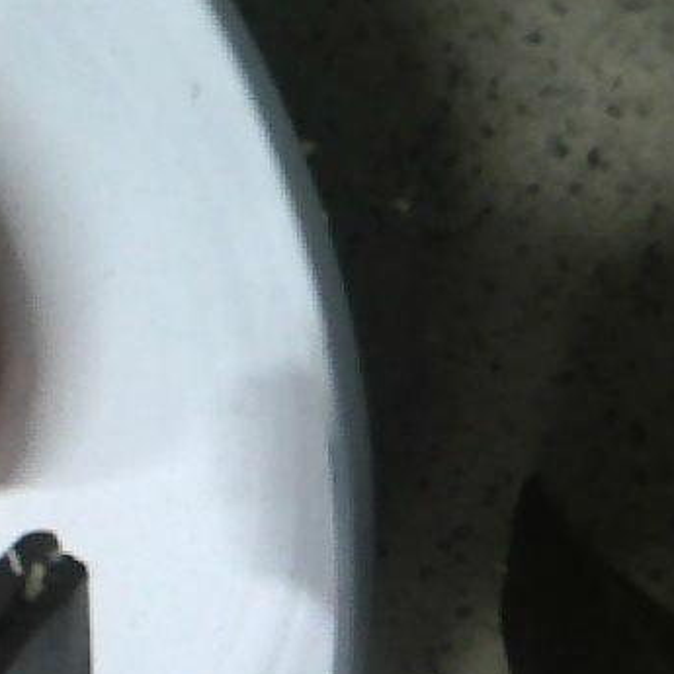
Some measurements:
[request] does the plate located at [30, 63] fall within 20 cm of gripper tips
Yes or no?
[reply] yes
